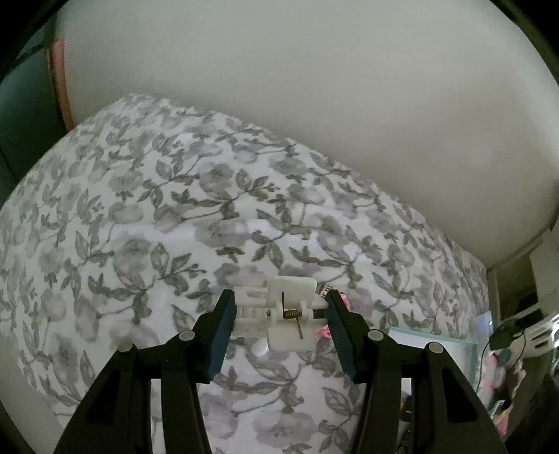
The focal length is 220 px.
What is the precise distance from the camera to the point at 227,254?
0.930ft

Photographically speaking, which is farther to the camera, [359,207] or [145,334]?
[359,207]

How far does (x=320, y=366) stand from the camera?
0.236 metres

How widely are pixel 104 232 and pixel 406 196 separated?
2.075 feet

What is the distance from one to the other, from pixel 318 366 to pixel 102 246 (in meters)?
0.343

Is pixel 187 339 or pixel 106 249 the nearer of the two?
pixel 187 339

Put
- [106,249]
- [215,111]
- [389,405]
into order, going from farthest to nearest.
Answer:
[215,111], [106,249], [389,405]

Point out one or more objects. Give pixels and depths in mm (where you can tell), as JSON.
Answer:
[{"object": "cable", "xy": [506, 336]}, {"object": "white plastic spring clip", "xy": [281, 314]}, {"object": "floral bedspread", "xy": [140, 245], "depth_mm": 252}]

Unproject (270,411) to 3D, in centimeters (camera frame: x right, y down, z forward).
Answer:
(-1.0, 20.3, 19.5)

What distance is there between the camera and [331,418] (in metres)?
0.201

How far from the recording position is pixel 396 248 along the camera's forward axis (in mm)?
363

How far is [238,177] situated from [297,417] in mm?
375

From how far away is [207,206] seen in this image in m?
0.313

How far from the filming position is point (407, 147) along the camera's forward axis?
1.250 ft

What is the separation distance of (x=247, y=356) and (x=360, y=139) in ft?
1.518

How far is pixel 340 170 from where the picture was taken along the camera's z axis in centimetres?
43.3

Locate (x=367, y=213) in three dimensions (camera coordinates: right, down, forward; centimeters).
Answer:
(17.0, -5.0, 38.7)

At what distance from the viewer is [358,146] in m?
0.430
